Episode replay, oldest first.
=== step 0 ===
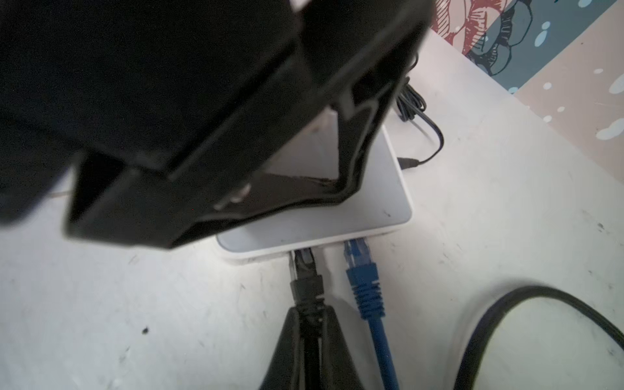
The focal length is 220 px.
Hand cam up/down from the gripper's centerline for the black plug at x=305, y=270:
up
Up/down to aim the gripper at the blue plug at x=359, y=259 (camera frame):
up
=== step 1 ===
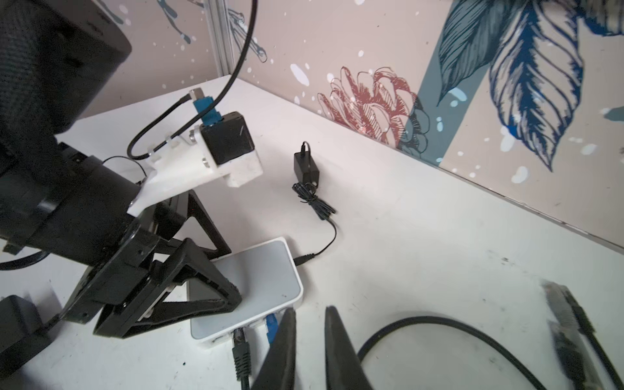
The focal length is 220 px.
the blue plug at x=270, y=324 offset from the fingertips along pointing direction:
0.064m
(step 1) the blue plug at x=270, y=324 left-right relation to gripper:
left
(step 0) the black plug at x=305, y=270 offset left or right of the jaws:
left 0.001m
